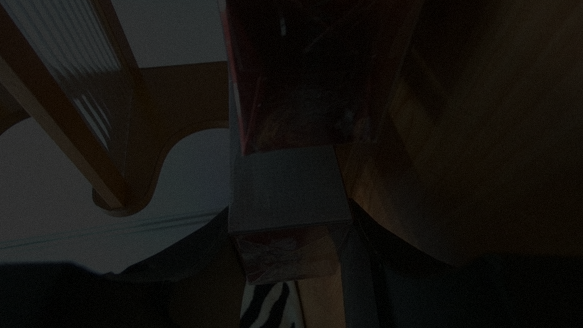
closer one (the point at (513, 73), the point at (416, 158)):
point at (513, 73)
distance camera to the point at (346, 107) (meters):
0.079
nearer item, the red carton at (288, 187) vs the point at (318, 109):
point at (318, 109)
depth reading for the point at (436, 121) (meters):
0.102
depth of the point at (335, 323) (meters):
0.336
